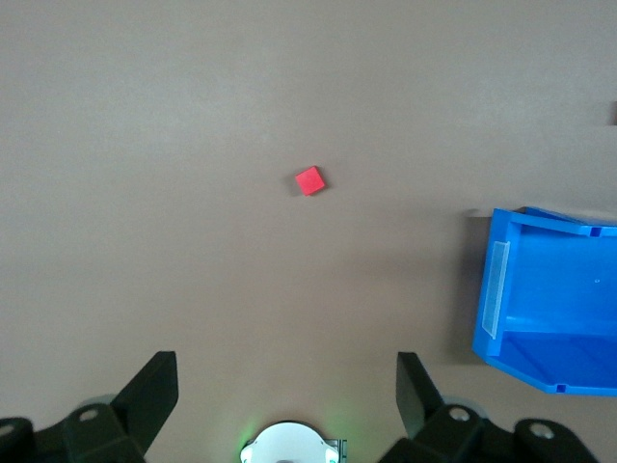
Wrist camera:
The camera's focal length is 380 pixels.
[request] how far sideways is the red cube from the tool tip
[reply] Measured sideways from the fingers, the position of the red cube is 0.008m right.
[request] Looking at the wrist camera feed, what's the up/down separation between the red cube and the gripper's pointing line?
[reply] In the wrist view, the vertical jog that puts the tool tip in line with the red cube is 0.113m up.
[request] Where along the depth axis is the red cube, counting from the camera?
[reply] The camera is separated from the red cube by 0.575m.
